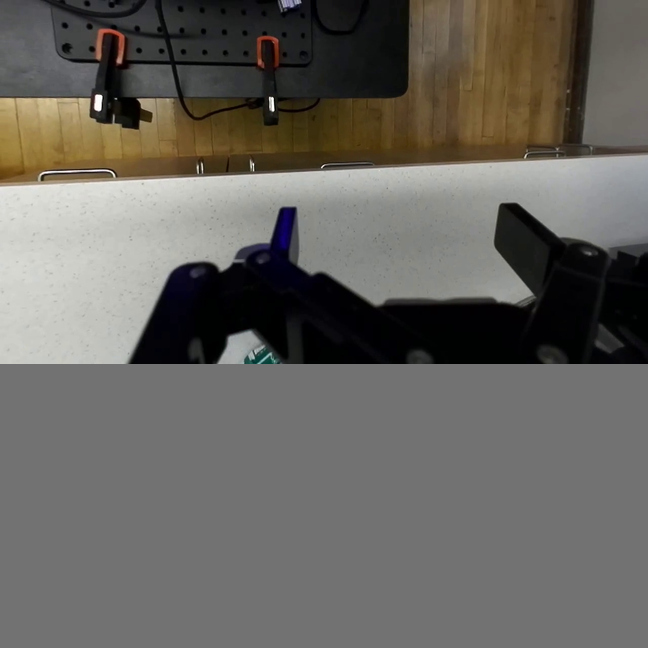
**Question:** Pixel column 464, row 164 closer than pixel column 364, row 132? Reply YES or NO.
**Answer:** YES

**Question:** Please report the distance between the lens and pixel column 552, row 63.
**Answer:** 1.51 meters

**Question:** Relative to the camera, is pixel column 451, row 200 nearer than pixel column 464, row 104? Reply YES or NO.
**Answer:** YES

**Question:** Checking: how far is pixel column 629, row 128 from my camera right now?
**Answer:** 1.32 meters

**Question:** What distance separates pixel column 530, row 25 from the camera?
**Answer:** 1.48 meters

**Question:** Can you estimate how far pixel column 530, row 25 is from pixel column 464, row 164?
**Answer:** 1.23 meters

